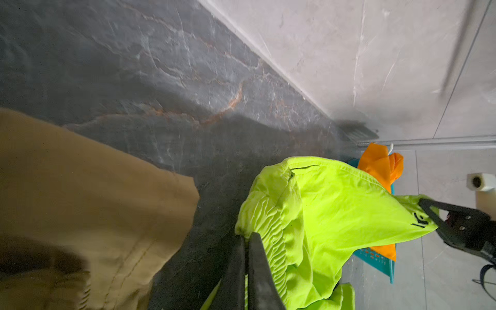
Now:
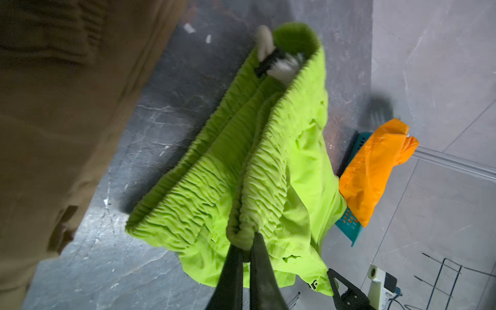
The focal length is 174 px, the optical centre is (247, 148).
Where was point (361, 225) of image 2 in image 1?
[390, 260]
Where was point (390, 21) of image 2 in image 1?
[322, 89]
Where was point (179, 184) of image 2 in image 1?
out of view
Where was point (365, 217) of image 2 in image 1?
[391, 251]
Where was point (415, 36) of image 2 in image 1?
[349, 90]
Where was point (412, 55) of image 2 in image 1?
[356, 99]
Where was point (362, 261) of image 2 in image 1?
[413, 277]
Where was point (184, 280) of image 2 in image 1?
out of view
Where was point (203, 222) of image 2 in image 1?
out of view
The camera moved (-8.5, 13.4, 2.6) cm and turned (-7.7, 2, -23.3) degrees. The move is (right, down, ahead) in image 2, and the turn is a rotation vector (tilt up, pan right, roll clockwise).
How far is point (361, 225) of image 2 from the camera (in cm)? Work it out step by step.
Same point in image 1: (390, 260)
Lens distortion: small, but non-square pixels can throw off triangulation
Depth ≈ 48.7 cm
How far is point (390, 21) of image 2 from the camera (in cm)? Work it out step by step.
Same point in image 1: (322, 89)
Lens distortion: small, but non-square pixels can throw off triangulation
Depth ≈ 33.2 cm
